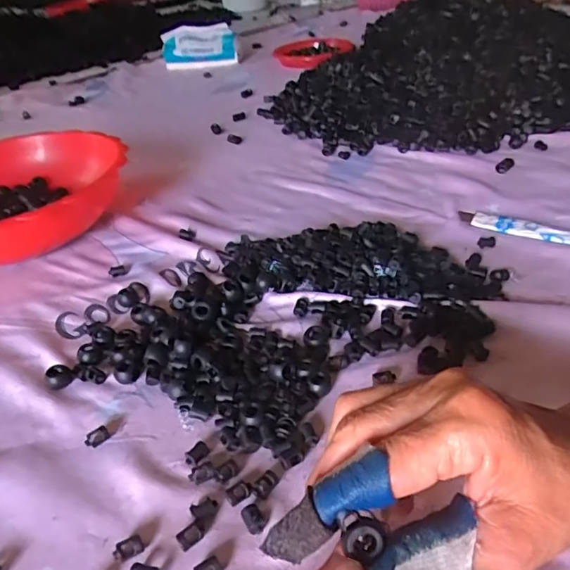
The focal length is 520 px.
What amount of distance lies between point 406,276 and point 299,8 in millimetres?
1220

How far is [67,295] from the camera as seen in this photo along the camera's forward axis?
0.460m

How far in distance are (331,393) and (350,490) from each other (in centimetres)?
14.0

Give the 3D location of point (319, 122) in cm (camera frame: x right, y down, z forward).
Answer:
(4.5, -21.5, 68.5)

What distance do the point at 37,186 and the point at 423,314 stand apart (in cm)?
47.7

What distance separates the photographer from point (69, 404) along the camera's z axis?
0.356 m

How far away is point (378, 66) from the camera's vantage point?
27.34 inches

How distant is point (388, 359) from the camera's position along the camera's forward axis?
0.361 m

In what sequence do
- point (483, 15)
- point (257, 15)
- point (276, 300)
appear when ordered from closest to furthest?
point (276, 300) < point (483, 15) < point (257, 15)

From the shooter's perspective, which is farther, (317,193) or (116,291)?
(317,193)

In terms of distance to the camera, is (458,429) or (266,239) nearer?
(458,429)

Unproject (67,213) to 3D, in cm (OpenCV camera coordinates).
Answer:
(-20.1, -6.6, 47.8)

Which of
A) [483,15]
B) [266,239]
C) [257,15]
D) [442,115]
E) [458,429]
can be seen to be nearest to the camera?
[458,429]

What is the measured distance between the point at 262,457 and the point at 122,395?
11.5 cm

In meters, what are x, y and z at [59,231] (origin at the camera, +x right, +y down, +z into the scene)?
(-0.216, -0.051, 0.495)

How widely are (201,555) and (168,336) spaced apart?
0.529 feet

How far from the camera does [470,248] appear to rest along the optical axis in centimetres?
45.4

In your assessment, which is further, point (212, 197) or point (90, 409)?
point (212, 197)

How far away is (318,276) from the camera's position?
43.1 centimetres

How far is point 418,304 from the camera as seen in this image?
392mm

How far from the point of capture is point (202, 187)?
0.610 meters

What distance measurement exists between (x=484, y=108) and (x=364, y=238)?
1.037ft

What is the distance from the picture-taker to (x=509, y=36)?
2.387ft
